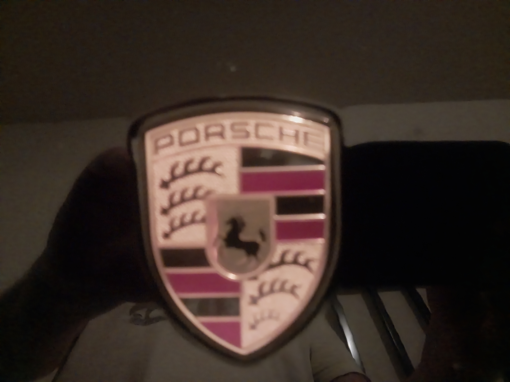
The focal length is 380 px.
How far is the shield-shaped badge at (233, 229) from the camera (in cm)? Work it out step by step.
Edge pixels: (237, 99), (238, 359)
Real size ≈ 6.6 cm
Size in the image = sqrt((238 - 237)^2 + (359 - 99)^2) = 260 px
Distance from the camera = focal length * real size / size in the image = 380 * 6.6 / 260 = 9.6 cm
